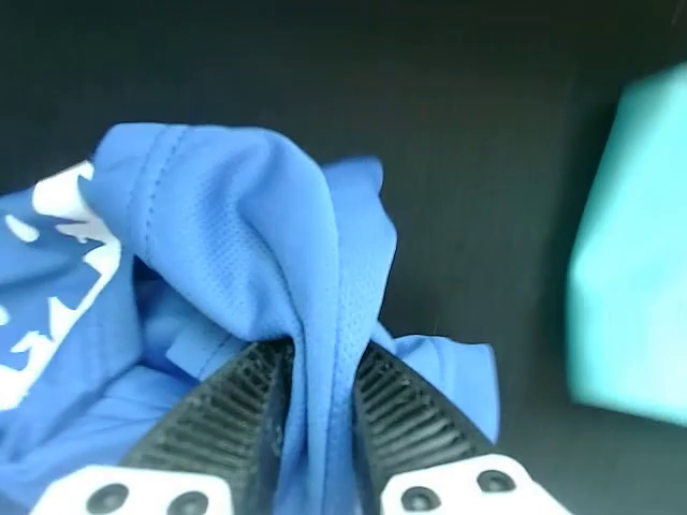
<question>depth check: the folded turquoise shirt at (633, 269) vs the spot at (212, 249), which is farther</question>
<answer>The folded turquoise shirt at (633, 269).</answer>
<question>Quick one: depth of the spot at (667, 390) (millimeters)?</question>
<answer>188 mm.</answer>
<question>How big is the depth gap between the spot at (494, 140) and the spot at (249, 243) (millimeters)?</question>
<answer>103 mm.</answer>
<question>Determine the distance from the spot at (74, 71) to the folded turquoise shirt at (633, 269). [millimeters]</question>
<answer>261 mm.</answer>
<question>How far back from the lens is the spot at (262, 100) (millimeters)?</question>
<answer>226 mm.</answer>
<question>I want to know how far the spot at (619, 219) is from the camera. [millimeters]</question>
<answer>200 mm.</answer>
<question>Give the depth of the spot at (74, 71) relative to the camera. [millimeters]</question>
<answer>229 mm.</answer>
